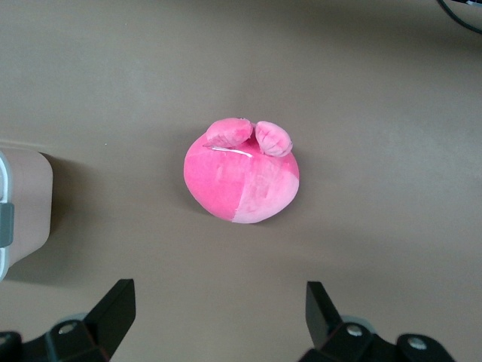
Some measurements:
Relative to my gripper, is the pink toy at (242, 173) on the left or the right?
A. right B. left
A
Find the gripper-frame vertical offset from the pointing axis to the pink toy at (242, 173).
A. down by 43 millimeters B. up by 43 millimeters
B
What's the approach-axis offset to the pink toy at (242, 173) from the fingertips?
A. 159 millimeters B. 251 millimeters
B
